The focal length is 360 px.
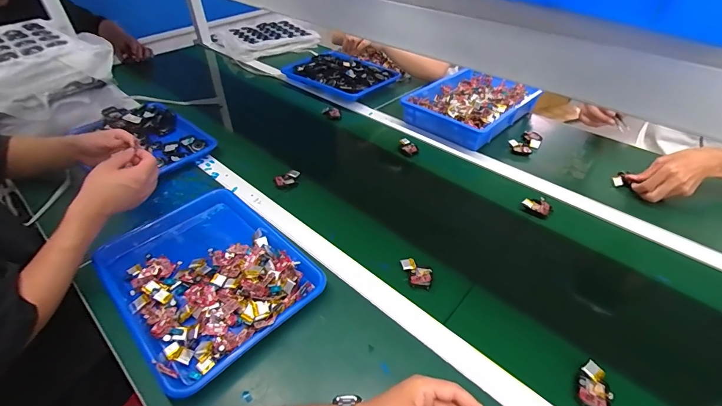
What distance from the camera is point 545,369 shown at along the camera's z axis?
0.484 m

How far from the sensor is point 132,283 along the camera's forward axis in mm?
541

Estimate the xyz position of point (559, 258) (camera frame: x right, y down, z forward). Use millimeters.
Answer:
(388, 109, 698)

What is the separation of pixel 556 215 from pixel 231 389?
2.039ft

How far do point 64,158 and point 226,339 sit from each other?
1.812 ft

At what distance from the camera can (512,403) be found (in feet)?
1.420

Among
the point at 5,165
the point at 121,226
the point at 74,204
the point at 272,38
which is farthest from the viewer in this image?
the point at 272,38

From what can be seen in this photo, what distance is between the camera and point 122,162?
57.3 cm

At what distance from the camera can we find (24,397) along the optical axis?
578 mm

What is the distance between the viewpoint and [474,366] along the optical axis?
477 mm

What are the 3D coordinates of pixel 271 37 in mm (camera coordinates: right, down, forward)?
(-321, -594, 1282)

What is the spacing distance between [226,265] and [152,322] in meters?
0.123

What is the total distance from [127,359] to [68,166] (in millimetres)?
406

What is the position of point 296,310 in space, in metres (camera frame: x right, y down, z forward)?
(-0.091, 0.153, 0.504)

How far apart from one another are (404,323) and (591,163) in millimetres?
593

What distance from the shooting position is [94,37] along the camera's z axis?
83.6 cm

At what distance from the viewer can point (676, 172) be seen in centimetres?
65.2

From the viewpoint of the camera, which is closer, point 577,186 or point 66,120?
point 577,186

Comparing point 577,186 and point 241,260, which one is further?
point 577,186

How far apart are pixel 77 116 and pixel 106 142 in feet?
1.054

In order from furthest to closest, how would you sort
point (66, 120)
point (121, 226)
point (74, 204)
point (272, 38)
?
point (272, 38)
point (66, 120)
point (121, 226)
point (74, 204)

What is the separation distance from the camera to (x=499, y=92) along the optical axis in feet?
3.316

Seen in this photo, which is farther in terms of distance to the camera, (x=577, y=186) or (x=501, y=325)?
(x=577, y=186)
